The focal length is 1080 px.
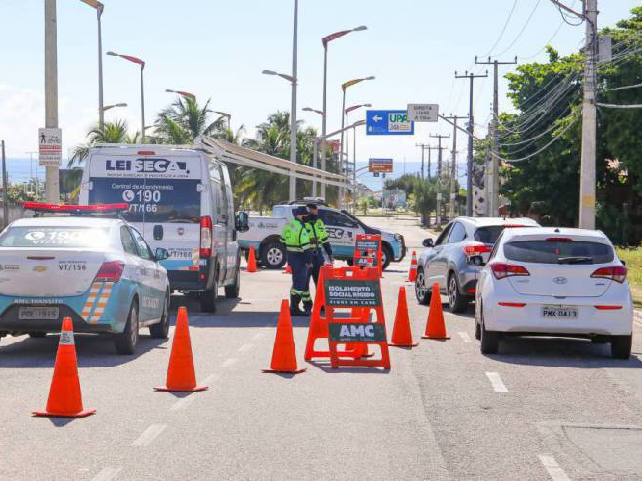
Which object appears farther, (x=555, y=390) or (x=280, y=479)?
(x=555, y=390)

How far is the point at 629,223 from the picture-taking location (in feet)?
166

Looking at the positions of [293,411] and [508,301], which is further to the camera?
[508,301]

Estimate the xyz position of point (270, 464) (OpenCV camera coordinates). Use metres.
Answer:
(-0.33, 1.50, 7.21)

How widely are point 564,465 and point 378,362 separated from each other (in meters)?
4.58

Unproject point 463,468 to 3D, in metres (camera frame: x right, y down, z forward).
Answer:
(0.96, 1.53, 7.22)

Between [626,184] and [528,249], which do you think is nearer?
[528,249]

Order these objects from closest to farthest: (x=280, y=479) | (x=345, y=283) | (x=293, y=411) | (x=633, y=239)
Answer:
(x=280, y=479), (x=293, y=411), (x=345, y=283), (x=633, y=239)

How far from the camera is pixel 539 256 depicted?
13.3 metres

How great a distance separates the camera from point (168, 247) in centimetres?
1728

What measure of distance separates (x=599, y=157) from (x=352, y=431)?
45.5 metres

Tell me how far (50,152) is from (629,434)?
13.8 metres

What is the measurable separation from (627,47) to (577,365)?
35262 millimetres

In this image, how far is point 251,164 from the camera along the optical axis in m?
23.6

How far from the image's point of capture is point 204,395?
9882mm

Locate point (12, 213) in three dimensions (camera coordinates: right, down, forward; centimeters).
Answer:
(-1866, -166, 6537)

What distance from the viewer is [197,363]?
12.1 metres

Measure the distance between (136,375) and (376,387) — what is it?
248 centimetres

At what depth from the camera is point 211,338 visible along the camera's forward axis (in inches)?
577

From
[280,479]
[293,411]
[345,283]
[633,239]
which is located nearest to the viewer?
[280,479]

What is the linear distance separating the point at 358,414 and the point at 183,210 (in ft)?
29.3

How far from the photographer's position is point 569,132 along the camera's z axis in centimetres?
4855

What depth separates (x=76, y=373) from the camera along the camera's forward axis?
28.8 ft
